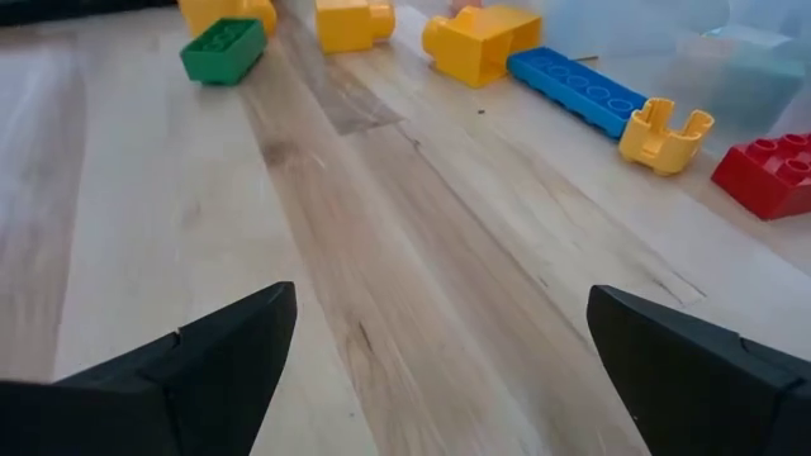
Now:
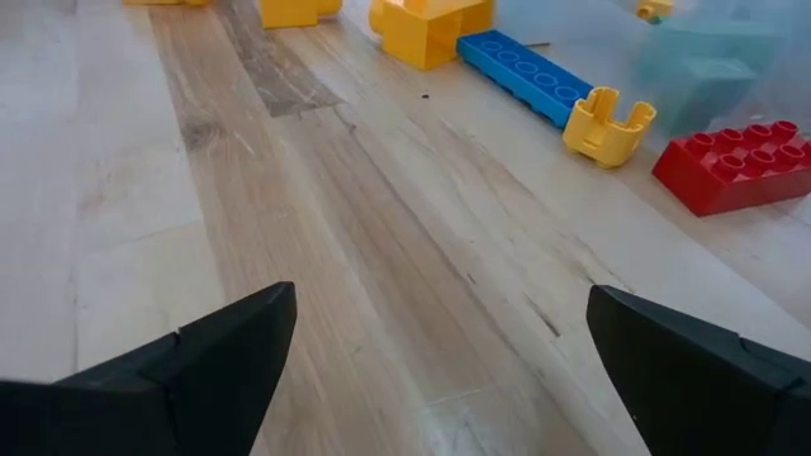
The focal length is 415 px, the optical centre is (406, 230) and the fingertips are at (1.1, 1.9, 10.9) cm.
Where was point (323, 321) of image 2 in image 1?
[408, 320]
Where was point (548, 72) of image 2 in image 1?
[599, 85]
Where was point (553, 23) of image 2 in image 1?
[601, 37]
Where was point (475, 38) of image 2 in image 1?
[525, 55]
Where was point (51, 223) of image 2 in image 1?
[159, 233]
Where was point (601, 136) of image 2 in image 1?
[658, 145]
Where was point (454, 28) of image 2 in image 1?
[505, 46]
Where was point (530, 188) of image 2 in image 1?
[590, 195]
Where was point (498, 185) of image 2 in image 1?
[559, 193]
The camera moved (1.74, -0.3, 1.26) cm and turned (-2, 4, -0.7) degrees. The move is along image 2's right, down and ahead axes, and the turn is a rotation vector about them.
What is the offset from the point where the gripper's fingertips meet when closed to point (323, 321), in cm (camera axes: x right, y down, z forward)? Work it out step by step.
In image 1: (408, 320)
Lens distortion: small
Corrected for the turn = (408, 320) rotated by (2, -4, 0.7) degrees = (378, 305)
Parallax in x = 378 − 323 = 55 px
Pixels from centre = 378 − 406 = -28 px
Depth = (focal length × move right − pixels from centre × move ahead) ÷ parallax = (415 × 1.74 − (-28) × 1.26) ÷ 55 = (722.1 − (-35.28)) ÷ 55 = 757.38 ÷ 55 = 13.8 cm
Right of the camera = (x − centre x) × depth ÷ focal length = (323 − 406) × 13.8 ÷ 415 = -2.8 cm
Down from the camera = (y − centre y) × depth ÷ focal length = (321 − 230) × 13.8 ÷ 415 = 3.0 cm
Offset = (right, down, depth) − fingertips = (-2.8, 3.0, 13.8) − (1.1, 1.9, 10.9) = (-3.9, 1.1, 2.9) cm
Between the fingers? no
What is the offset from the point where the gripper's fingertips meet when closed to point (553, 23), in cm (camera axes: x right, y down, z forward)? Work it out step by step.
In image 1: (601, 37)
Lens distortion: small
Corrected for the turn = (601, 37) rotated by (2, -4, 0.7) degrees = (572, 27)
Parallax in x = 572 − 553 = 19 px
Pixels from centre = 572 − 406 = 166 px
Depth = (focal length × move right − pixels from centre × move ahead) ÷ parallax = (415 × 1.74 − 166 × 1.26) ÷ 19 = (722.1 − 209.16) ÷ 19 = 512.94 ÷ 19 = 27.0 cm
Right of the camera = (x − centre x) × depth ÷ focal length = (553 − 406) × 27.0 ÷ 415 = 9.6 cm
Down from the camera = (y − centre y) × depth ÷ focal length = (23 − 230) × 27.0 ÷ 415 = -13.5 cm
Offset = (right, down, depth) − fingertips = (9.6, -13.5, 27.0) − (1.1, 1.9, 10.9) = (8.5, -15.4, 16.1) cm
Between the fingers? no
